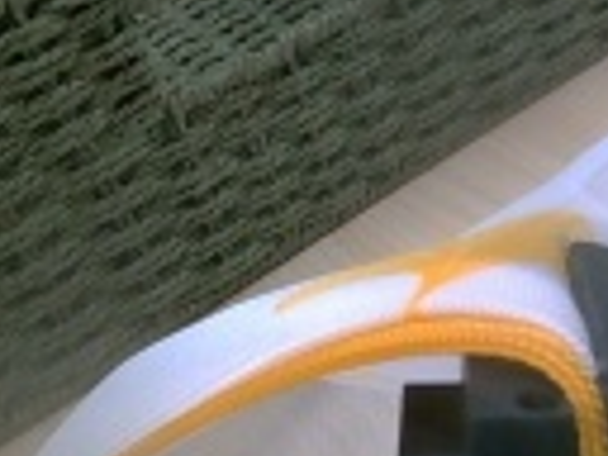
Where in the image do you see the basket, and how far from the camera (in cm)?
Answer:
(54, 97), 29 centimetres
